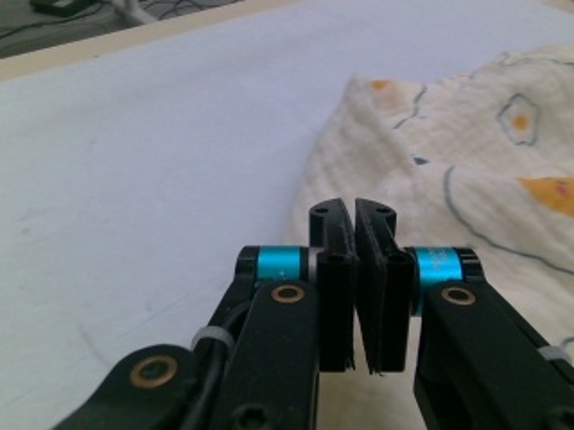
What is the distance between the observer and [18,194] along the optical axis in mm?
191

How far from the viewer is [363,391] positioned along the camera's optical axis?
0.133 m

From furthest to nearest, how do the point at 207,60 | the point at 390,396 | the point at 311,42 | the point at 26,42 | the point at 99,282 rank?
the point at 26,42, the point at 311,42, the point at 207,60, the point at 99,282, the point at 390,396

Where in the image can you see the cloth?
[513, 180]

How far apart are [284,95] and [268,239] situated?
4.58 inches

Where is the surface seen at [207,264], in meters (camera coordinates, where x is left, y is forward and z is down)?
(0.033, 0.167, 0.021)

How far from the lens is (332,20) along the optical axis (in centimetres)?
33.0

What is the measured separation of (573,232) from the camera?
0.159m

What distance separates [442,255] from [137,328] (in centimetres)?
11.7

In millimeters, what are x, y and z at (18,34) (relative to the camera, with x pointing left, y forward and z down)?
(1094, 1653, -738)

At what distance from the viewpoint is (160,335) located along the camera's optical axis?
14.6 centimetres

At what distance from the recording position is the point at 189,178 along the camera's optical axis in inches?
7.91

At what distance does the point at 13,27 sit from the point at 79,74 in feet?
6.154

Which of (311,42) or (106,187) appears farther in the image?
(311,42)

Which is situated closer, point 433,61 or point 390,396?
point 390,396

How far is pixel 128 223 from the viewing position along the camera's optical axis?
18.1cm

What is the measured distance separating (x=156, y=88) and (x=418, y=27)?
22.5 centimetres

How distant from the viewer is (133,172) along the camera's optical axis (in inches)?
7.98
